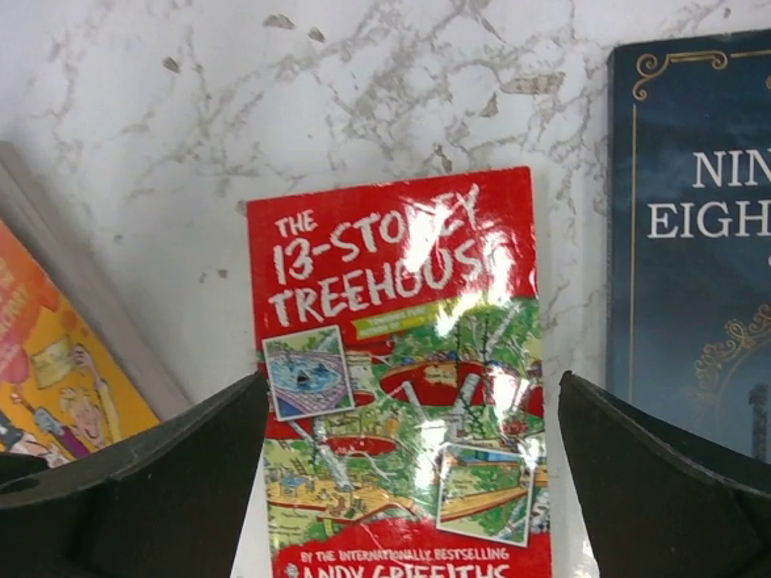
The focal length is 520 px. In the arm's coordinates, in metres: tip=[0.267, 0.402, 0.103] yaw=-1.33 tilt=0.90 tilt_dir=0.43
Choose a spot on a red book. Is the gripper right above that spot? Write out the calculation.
Red book: at (401, 394)
Going straight down, the gripper lands at: (448, 367)
Error right in the picture ≈ -0.022 m
Error up in the picture ≈ -0.012 m
Picture right, in the arm's axes = (cos(yaw), sin(yaw)) = (cos(-1.33), sin(-1.33)) = (0.238, -0.971)
Picture up, in the arm's axes = (-sin(yaw), cos(yaw)) = (0.971, 0.238)
Move = error right × picture right + error up × picture up = -0.022 × (0.238, -0.971) + (-0.012) × (0.971, 0.238) = (-0.017, 0.019) m
Goal = tip + move = (0.267, 0.402) + (-0.017, 0.019) = (0.250, 0.421) m
Distance to move = √((-0.017)² + 0.019²) = 0.025 m
Lined up (within 0.02 m)? 0.025 ≥ 0.02, so no
